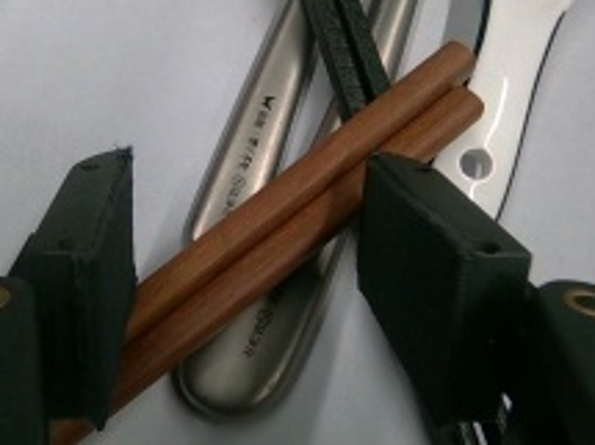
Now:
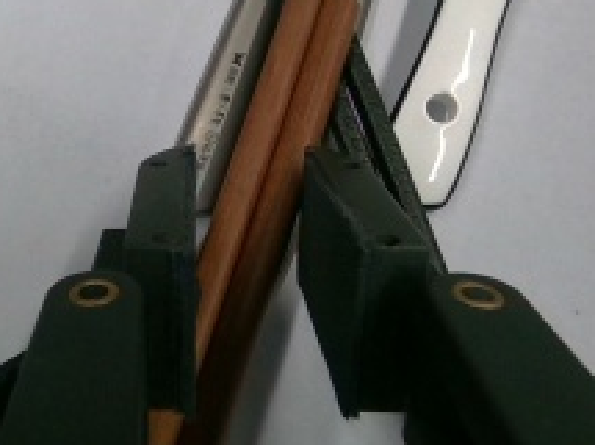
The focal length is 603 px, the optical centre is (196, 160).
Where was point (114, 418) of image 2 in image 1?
on the gripper
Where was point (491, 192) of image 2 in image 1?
hidden
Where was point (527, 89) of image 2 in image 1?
[559, 146]
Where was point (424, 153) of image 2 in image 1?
hidden
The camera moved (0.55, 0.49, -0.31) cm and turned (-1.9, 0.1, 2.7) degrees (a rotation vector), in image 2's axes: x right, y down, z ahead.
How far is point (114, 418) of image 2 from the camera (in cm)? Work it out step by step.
Match in image 1: it moves with the camera, so can't triangulate
Estimated depth ≈ 5.2 cm
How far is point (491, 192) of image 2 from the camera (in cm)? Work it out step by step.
Match in image 1: hidden, so can't triangulate
Estimated depth ≈ 12.9 cm
